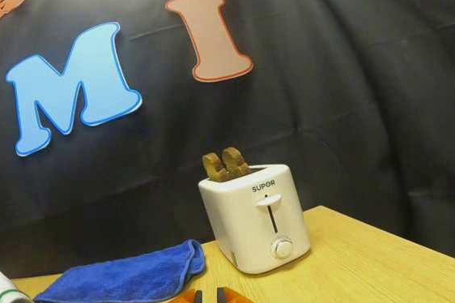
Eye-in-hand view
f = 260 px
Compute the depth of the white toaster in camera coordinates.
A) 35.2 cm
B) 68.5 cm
A
